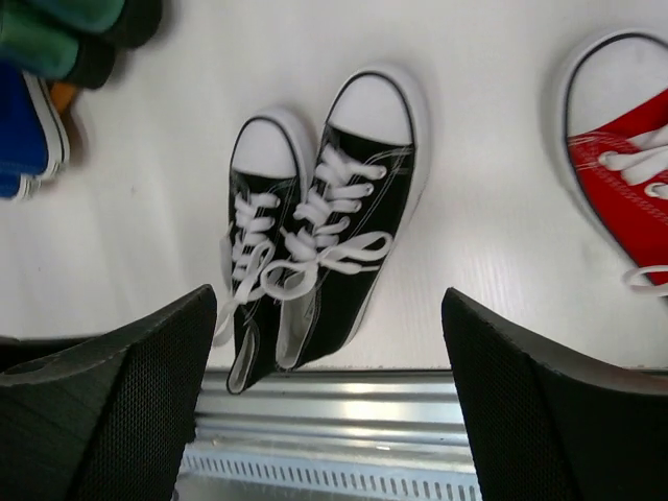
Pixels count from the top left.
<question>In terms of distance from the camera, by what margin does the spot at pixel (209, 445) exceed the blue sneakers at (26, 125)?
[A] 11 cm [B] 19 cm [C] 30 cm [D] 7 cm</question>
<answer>[D] 7 cm</answer>
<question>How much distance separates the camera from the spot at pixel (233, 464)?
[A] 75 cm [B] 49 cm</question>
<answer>[B] 49 cm</answer>
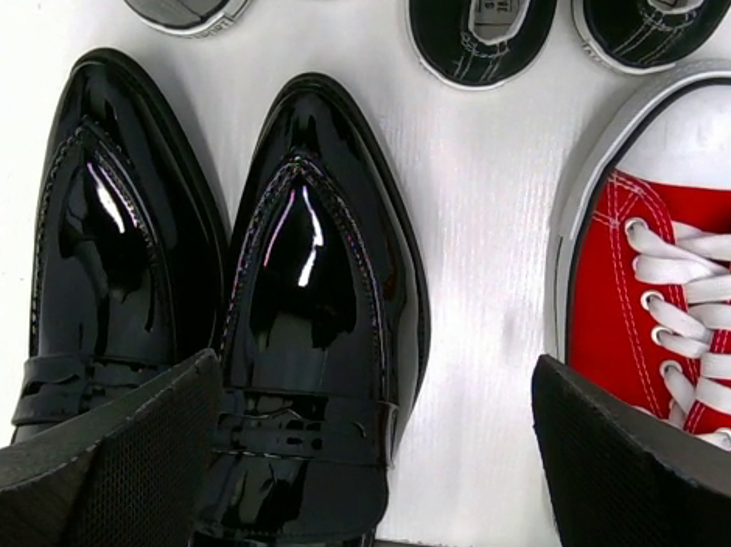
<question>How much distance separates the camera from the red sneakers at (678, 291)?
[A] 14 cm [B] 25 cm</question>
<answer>[B] 25 cm</answer>
